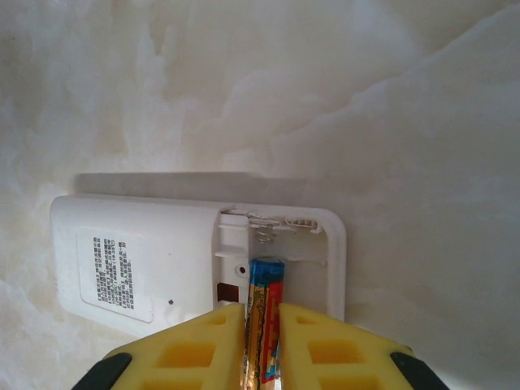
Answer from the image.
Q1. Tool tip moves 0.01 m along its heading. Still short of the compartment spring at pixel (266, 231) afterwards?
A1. yes

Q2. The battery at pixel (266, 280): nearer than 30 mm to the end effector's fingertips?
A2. yes

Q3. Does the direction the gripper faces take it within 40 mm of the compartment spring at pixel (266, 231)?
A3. yes

